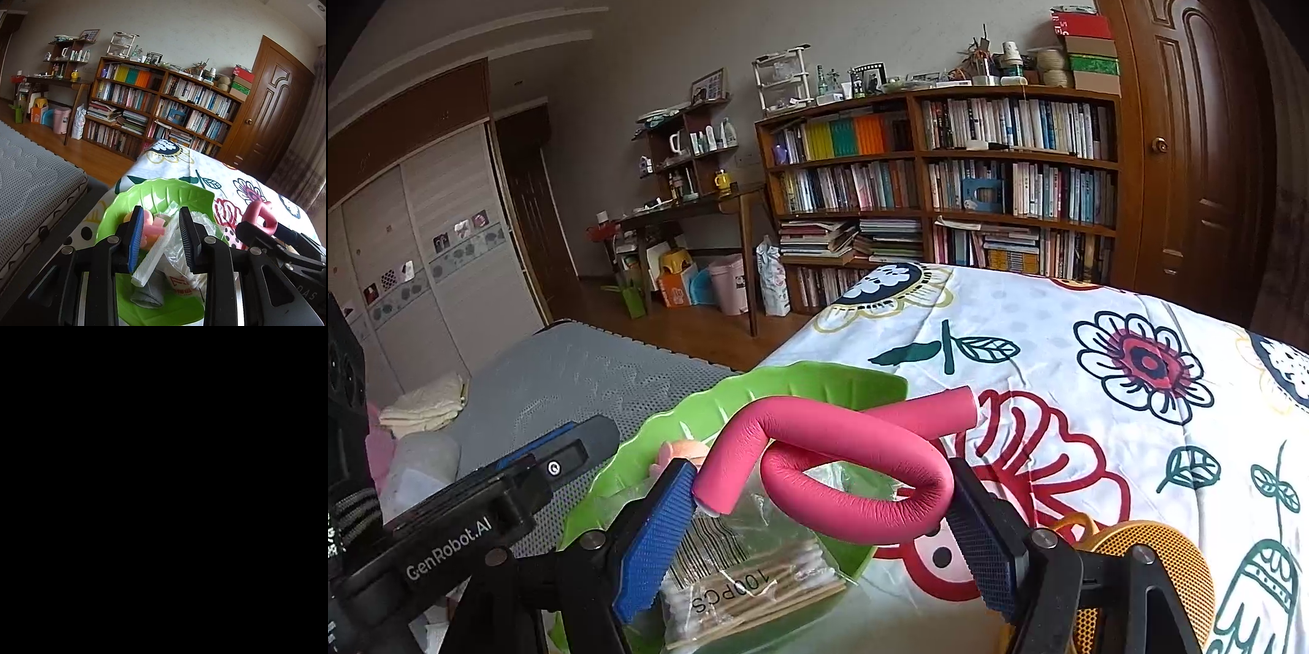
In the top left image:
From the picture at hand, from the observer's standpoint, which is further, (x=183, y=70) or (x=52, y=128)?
(x=52, y=128)

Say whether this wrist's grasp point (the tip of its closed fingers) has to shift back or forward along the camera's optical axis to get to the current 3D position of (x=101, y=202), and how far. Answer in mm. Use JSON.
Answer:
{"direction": "forward", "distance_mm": 99}

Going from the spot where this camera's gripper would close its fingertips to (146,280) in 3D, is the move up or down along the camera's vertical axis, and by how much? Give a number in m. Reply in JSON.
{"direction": "down", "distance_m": 0.063}

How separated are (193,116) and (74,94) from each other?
5.415ft

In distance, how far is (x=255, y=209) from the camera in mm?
126

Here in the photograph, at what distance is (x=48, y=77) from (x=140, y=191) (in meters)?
2.296

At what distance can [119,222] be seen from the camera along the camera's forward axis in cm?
17.8

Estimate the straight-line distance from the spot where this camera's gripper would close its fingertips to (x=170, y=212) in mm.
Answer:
125

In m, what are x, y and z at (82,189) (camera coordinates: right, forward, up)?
(-0.397, 0.679, -0.126)

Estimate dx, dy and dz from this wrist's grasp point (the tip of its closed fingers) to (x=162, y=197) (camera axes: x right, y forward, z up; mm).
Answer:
(1, 128, -17)

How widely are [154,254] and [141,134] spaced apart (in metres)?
1.567

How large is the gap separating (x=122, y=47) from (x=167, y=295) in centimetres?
191.6

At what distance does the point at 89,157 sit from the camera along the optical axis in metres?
1.529

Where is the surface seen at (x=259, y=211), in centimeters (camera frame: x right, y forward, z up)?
(9.8, 12.8, -4.8)

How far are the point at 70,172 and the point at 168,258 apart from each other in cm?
72.1

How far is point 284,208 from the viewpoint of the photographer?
41.4cm

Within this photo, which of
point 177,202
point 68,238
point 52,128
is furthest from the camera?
point 52,128

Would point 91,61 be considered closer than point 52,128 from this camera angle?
Yes

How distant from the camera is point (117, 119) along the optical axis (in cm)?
164.0

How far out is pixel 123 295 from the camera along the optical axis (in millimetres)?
108

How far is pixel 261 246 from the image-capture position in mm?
89

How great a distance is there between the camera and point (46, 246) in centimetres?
39.1

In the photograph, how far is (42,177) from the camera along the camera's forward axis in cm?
56.0

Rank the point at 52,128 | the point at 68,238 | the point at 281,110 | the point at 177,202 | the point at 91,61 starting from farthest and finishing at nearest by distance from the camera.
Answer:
the point at 52,128 → the point at 91,61 → the point at 281,110 → the point at 177,202 → the point at 68,238

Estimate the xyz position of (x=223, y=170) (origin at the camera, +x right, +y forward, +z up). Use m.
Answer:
(0.198, 0.477, -0.024)

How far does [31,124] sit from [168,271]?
100.34 inches

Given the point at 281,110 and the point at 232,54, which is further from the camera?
the point at 281,110
